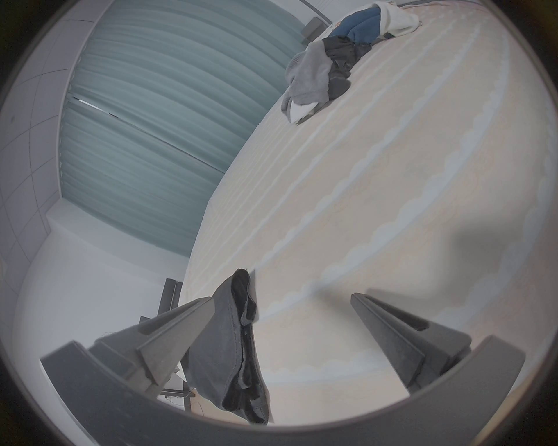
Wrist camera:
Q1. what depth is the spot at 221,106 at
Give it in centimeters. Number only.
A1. 110.6

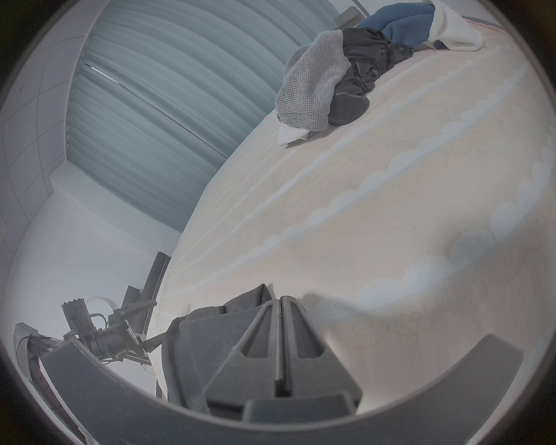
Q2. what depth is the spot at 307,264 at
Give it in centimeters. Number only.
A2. 11.5

